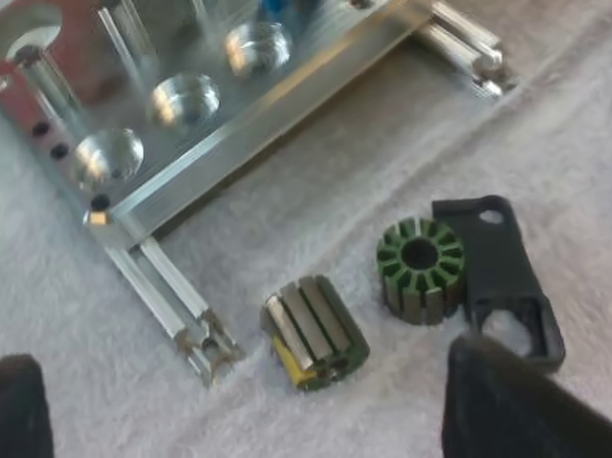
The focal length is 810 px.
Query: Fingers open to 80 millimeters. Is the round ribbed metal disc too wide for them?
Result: no
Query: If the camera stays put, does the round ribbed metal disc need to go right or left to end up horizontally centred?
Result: left
